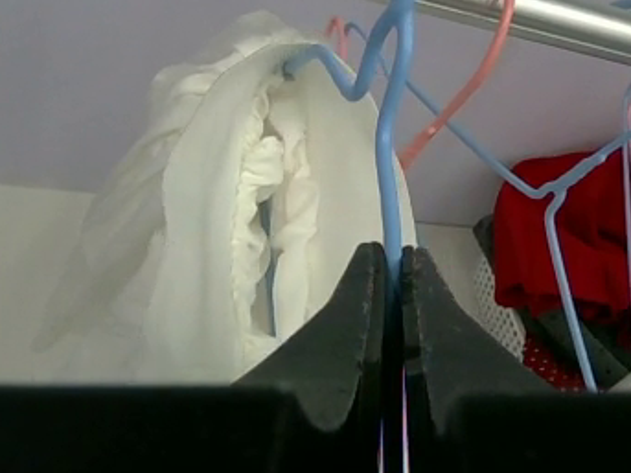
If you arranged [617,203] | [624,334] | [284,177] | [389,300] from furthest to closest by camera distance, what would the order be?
[617,203] > [624,334] > [284,177] > [389,300]

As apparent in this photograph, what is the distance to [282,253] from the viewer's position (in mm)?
226

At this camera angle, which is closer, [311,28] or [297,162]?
[297,162]

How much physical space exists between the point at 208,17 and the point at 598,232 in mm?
471

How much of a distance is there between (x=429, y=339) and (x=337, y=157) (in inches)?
5.57

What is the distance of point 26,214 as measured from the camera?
0.757m

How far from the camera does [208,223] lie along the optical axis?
217 mm

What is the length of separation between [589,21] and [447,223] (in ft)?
2.322

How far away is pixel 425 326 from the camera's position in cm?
9.9

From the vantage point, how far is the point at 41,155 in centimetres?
74.2

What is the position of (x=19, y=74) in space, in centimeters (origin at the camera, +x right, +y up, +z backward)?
(-25.9, 14.4, -65.7)

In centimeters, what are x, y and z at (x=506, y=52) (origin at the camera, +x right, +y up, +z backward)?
(19.6, 18.9, -70.7)

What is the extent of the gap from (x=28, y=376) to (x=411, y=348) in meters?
0.629

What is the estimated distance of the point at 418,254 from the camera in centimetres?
13.5

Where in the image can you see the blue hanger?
(403,72)

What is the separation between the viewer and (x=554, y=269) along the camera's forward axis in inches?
27.59

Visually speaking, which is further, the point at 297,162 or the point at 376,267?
the point at 297,162

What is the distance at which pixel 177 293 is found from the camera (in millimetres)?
216
